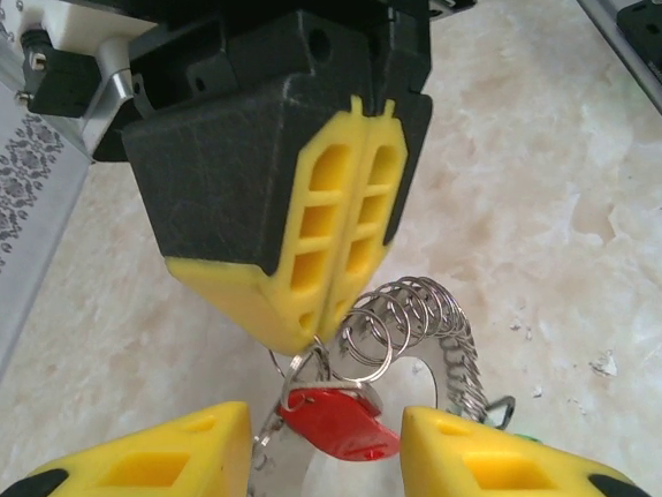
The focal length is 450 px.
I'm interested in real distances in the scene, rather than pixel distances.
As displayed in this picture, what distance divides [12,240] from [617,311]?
2.328 ft

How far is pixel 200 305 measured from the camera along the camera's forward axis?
1.462ft

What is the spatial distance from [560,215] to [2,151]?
2.364 ft

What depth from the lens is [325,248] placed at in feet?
0.332

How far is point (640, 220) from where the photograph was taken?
12.33 inches

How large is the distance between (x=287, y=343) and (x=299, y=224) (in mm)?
35

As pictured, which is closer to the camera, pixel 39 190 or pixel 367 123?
pixel 367 123

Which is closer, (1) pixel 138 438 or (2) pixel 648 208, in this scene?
(1) pixel 138 438

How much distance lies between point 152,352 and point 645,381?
0.398 meters

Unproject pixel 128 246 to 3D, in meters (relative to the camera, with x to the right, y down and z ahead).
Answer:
(-0.253, -0.003, 0.558)

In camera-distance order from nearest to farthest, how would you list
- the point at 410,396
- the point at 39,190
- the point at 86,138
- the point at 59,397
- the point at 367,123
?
1. the point at 367,123
2. the point at 86,138
3. the point at 410,396
4. the point at 59,397
5. the point at 39,190

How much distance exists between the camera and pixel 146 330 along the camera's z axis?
0.458 m

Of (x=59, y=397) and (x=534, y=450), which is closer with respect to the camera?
(x=534, y=450)

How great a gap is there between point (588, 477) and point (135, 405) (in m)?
0.421

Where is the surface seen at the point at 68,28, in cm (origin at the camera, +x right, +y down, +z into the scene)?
(-7.7, -6.4, 13.1)

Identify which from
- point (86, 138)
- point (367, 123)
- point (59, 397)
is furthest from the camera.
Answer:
point (59, 397)

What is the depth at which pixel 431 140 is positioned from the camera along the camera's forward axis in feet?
1.451

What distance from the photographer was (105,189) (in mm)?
671

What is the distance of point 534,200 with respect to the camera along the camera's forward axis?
0.357 metres

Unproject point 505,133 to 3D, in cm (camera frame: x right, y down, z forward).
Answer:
(15.6, -10.3, 40.9)

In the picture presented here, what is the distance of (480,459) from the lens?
0.071 metres

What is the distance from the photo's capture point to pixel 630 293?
0.289m

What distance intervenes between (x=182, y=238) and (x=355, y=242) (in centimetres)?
4.2
